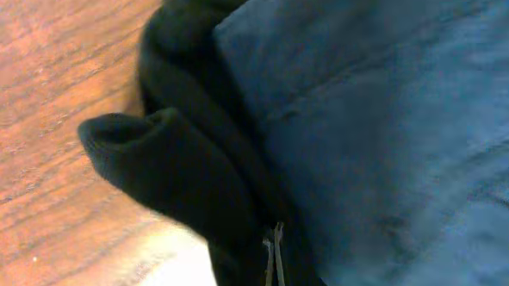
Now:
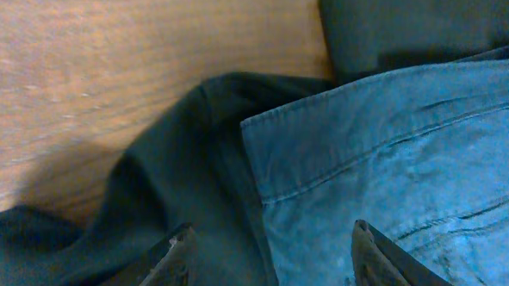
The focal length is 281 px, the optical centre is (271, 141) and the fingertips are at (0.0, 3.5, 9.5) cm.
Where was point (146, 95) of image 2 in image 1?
[113, 31]
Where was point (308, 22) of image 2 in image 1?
out of view
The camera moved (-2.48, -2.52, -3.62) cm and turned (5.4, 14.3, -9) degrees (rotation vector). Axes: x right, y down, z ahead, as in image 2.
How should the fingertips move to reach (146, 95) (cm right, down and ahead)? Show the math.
In image 1: (113, 31)
Lens distortion: small
Without the rotation = (113, 31) rotated by (-5.4, -14.3, 9) degrees = (35, 11)
Shift in x = 35 - 146 = -111 px
Pixels from centre = 35 - 271 = -236 px
Depth = (focal length · move right - pixels from centre · move ahead) / shift = (281 · (-2.48) - (-236) · (-3.62)) / (-111) = (-696.88 - 854.32) / (-111) = -1551.2 / (-111) = 14.0 cm
Right of the camera = (x - centre x) · depth / focal length = (146 - 271) · 14.0 / 281 = -6.2 cm
Down from the camera = (y - centre y) · depth / focal length = (95 - 141) · 14.0 / 281 = -2.3 cm
From the fingertips = (right, down, depth) - fingertips = (-6.2, -2.3, 14.0) - (0.0, 3.5, 9.5) = (-6.2, -5.8, 4.5) cm
Would the fingertips close on that exact spot? no
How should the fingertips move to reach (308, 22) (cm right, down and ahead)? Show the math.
In image 1: out of view, so can't triangulate
Estimated depth ≈ 16.4 cm
Right of the camera = (x - centre x) · depth / focal length = (308 - 271) · 16.4 / 281 = 2.2 cm
Down from the camera = (y - centre y) · depth / focal length = (22 - 141) · 16.4 / 281 = -6.9 cm
From the fingertips = (right, down, depth) - fingertips = (2.2, -6.9, 16.4) - (0.0, 3.5, 9.5) = (2.2, -10.4, 6.9) cm
Would the fingertips close on that exact spot? no
